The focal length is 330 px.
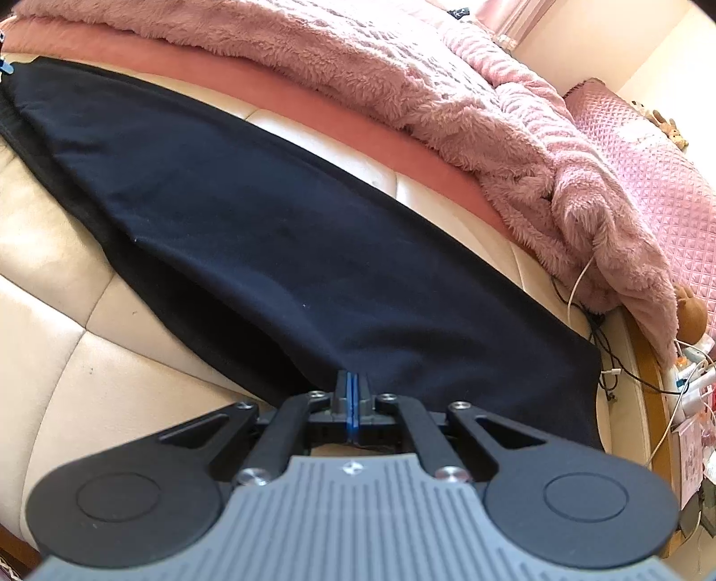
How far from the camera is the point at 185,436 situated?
70 mm

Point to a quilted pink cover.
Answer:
[648,148]

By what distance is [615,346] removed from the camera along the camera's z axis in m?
0.450

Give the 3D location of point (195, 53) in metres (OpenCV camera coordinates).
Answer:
(-0.225, -0.350, 0.333)

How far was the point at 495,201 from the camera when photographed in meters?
0.456

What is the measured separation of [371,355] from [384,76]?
0.381 m

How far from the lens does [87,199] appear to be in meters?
0.185

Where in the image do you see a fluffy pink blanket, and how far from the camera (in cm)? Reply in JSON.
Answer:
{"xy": [402, 72], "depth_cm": 38.9}

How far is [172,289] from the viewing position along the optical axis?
0.624 feet

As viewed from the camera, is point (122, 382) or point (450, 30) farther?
point (450, 30)

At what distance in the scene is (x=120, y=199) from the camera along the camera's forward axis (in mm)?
197

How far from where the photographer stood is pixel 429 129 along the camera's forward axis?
423 millimetres

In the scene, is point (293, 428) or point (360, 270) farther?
point (360, 270)

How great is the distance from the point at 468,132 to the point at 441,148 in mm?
47

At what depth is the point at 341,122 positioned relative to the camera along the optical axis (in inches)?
15.51

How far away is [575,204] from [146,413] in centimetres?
49.1

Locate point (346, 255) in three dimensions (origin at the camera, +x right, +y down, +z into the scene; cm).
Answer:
(-0.7, -3.6, 26.0)

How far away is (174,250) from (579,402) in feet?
1.351

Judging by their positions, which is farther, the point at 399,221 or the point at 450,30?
the point at 450,30
